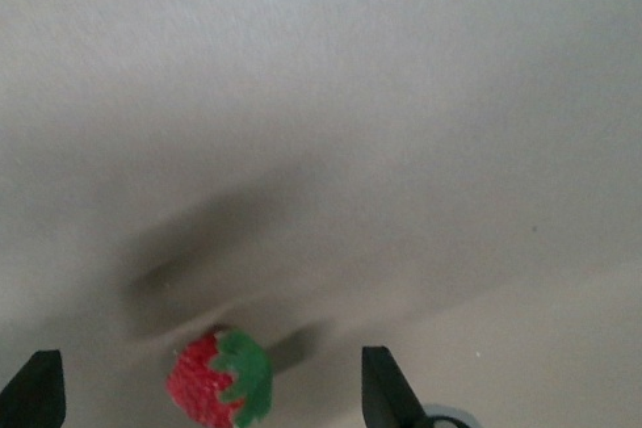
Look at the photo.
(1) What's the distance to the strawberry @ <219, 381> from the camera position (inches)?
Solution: 6.5 in
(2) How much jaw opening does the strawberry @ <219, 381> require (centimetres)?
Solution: 3.4 cm
